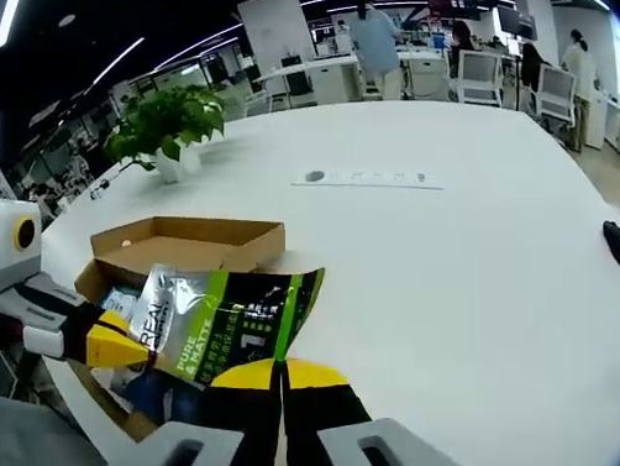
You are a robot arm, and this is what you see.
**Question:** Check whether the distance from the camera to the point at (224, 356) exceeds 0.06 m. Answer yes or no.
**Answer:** yes

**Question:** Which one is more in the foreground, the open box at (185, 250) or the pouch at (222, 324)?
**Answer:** the pouch

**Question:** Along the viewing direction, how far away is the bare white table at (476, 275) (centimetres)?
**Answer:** 27.3 cm

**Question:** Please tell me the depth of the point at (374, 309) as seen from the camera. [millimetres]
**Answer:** 276 mm

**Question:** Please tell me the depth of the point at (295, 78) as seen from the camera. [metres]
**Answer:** 4.181 m

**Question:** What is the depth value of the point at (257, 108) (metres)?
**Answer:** 2.955 m

